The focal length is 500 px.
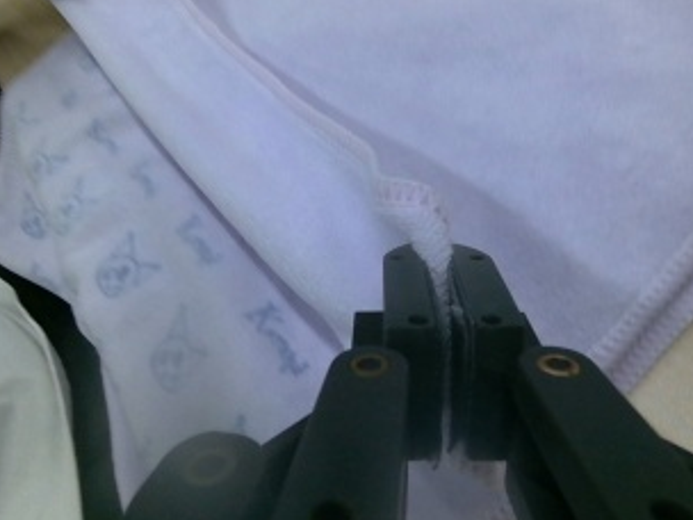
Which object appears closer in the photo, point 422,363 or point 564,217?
point 422,363

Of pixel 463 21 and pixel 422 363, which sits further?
pixel 463 21

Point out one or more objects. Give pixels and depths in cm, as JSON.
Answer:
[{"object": "cloth", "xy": [416, 217], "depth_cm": 11.4}]

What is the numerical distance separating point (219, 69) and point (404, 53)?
0.249 feet

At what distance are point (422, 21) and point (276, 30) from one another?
0.066 m

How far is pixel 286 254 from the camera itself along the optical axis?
6.00 inches

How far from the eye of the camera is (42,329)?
290 mm

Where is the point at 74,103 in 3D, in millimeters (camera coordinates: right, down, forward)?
(-137, -79, 261)

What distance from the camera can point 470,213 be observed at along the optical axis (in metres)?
0.149

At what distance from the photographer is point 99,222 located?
0.700 feet

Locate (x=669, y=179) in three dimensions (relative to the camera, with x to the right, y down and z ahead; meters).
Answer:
(0.093, -0.023, 0.134)

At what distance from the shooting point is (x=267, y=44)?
0.712 ft

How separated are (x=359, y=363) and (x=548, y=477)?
0.030 metres

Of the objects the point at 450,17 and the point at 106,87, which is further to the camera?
the point at 106,87

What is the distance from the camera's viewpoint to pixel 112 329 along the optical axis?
18.4 centimetres

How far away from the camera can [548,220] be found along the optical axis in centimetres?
13.6

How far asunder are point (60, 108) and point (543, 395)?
0.280 m

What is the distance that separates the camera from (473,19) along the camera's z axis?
0.186 metres
